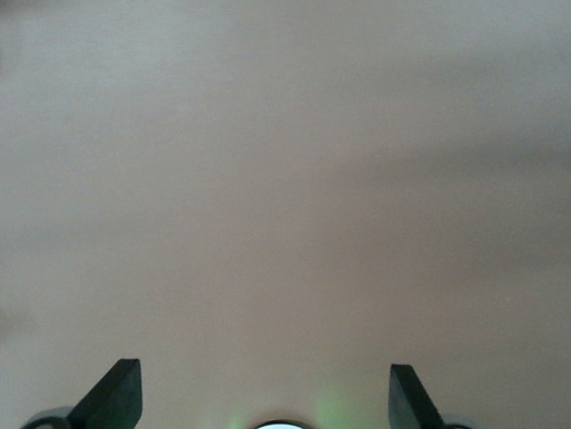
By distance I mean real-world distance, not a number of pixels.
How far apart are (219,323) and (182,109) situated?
1.021 feet

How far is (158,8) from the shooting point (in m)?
0.475

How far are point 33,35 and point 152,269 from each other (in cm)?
31.7

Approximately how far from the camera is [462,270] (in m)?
0.585

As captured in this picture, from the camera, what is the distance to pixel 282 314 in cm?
61.7

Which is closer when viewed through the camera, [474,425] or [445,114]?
[445,114]

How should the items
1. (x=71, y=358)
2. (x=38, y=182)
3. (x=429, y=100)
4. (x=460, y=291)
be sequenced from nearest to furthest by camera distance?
(x=429, y=100)
(x=38, y=182)
(x=460, y=291)
(x=71, y=358)

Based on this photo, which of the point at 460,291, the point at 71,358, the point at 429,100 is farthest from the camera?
the point at 71,358

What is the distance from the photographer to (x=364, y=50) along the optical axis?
486 millimetres

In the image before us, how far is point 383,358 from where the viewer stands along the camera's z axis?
64.3 centimetres

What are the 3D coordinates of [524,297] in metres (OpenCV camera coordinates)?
(0.348, 0.121, 0.600)

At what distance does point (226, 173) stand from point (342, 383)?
38.2cm

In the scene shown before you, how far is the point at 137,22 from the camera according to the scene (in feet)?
1.576

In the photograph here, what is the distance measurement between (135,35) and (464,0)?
0.370 m

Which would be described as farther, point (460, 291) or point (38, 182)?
point (460, 291)

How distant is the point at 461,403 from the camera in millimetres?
673

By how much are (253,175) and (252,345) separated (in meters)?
0.267

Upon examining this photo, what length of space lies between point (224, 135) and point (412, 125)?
231mm

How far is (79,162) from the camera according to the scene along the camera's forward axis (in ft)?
1.771

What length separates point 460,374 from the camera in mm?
652

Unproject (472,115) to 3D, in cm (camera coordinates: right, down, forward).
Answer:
(22.7, -12.0, 51.0)

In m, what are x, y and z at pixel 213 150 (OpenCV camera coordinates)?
(-0.090, -0.079, 0.532)
